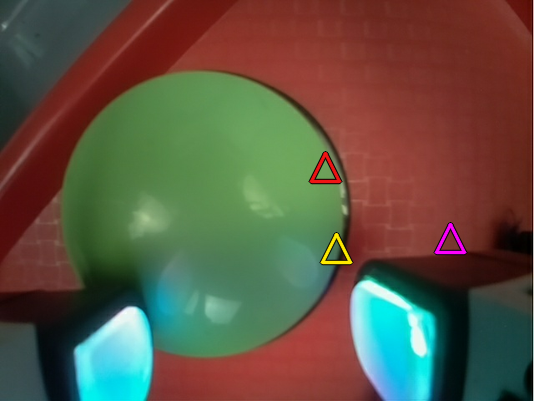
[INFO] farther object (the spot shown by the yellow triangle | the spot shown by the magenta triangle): the spot shown by the magenta triangle
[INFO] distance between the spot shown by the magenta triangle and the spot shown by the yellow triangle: 2.3 inches
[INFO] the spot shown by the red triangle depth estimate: 2.4 inches
